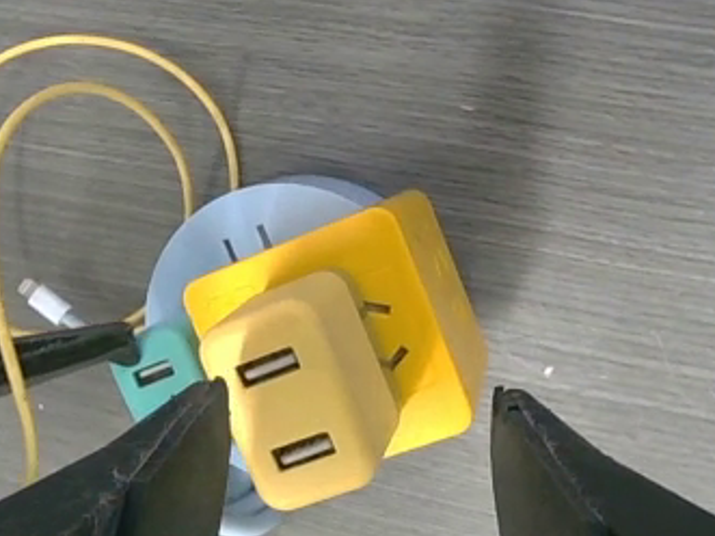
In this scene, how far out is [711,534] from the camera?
78 mm

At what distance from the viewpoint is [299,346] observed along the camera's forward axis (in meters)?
0.163

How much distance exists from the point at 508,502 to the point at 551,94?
17.0 cm

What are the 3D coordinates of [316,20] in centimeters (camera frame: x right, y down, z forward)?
(-1.3, -8.0, 27.9)

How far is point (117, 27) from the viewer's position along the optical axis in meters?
0.299

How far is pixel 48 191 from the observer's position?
0.324 metres

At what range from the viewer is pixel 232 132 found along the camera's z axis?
29.6cm

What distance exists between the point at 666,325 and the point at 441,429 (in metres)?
0.108

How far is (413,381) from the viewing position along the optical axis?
19.9 cm

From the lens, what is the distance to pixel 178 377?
0.772 feet

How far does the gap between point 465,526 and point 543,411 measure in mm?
202

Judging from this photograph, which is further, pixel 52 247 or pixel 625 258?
pixel 52 247

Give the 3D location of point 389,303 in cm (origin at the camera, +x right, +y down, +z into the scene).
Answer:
(0.8, 0.8, 19.9)

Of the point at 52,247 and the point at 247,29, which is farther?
the point at 52,247

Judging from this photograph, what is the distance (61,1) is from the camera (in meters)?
0.303

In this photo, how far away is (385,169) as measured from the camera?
28.4 cm

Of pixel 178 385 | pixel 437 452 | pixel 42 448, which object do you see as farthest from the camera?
pixel 42 448

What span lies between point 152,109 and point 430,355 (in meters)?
0.158

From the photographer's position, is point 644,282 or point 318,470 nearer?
point 318,470

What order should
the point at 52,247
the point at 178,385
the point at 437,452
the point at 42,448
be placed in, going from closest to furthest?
1. the point at 178,385
2. the point at 437,452
3. the point at 52,247
4. the point at 42,448

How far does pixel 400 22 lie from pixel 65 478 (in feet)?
0.682

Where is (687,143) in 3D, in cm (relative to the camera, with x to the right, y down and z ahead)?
(10.0, -3.7, 25.5)

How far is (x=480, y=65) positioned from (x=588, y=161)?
45 millimetres
